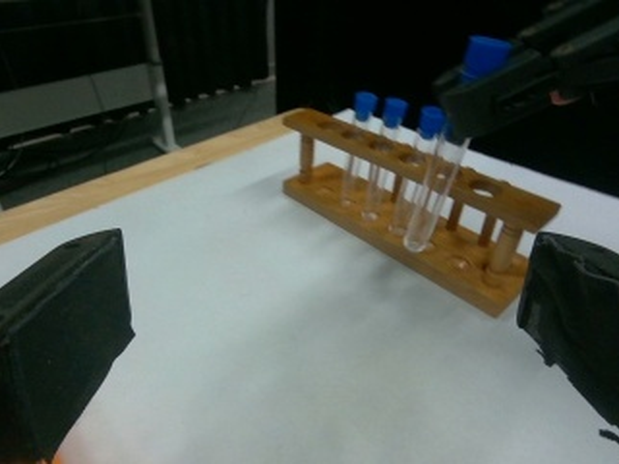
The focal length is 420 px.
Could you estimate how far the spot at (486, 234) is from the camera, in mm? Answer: 358mm
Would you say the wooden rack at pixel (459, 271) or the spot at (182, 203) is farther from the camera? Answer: the spot at (182, 203)
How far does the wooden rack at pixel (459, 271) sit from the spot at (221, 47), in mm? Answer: 2409mm
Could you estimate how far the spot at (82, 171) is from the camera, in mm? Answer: 1744mm
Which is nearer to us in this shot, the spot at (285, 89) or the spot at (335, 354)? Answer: the spot at (335, 354)
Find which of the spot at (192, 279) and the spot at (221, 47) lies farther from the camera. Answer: the spot at (221, 47)
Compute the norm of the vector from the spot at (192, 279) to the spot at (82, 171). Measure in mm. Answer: 1686mm
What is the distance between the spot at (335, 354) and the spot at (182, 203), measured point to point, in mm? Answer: 235mm
